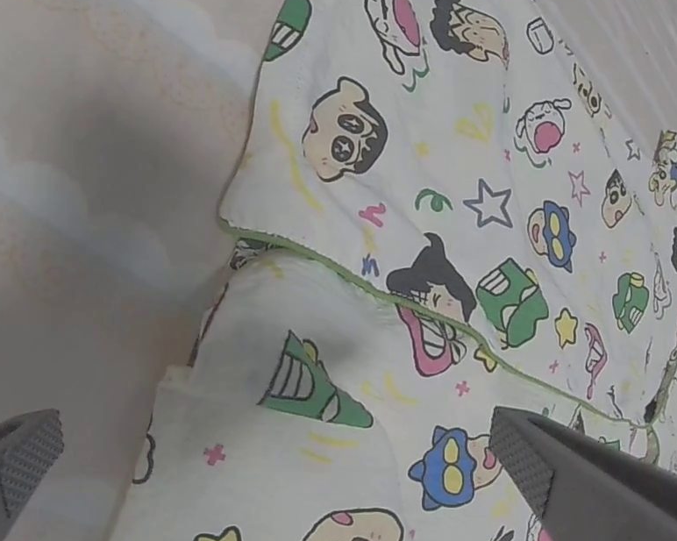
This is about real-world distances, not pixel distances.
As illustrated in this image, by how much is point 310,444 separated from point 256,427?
0.022m

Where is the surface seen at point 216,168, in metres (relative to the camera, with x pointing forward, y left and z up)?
(0.147, 0.041, 0.034)

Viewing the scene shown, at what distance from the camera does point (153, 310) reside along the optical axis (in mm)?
135

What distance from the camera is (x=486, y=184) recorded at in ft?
0.728

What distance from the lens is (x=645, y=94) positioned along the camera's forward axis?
16.67 inches

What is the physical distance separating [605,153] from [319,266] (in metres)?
0.273

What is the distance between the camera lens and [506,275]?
0.228 m

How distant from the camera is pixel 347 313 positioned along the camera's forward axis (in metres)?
0.165

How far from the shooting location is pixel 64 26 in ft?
0.376

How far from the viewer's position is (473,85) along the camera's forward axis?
224 millimetres

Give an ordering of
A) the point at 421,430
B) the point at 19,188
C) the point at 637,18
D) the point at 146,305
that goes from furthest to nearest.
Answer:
the point at 637,18, the point at 421,430, the point at 146,305, the point at 19,188

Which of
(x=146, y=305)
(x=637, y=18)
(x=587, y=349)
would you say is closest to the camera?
(x=146, y=305)

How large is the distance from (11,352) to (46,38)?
97mm

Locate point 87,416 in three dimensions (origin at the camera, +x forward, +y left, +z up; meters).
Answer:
(0.122, 0.073, -0.046)

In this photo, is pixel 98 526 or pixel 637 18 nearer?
pixel 98 526

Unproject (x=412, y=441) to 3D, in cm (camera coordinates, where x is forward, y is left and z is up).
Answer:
(19.2, -3.2, -7.3)

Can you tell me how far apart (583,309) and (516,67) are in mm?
158

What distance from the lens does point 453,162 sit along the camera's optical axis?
0.690 feet

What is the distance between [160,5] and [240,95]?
4.3 centimetres

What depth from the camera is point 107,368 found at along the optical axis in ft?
0.414

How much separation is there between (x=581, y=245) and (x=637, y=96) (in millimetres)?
236

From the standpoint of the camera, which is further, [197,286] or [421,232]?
[421,232]

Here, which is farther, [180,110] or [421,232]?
[421,232]
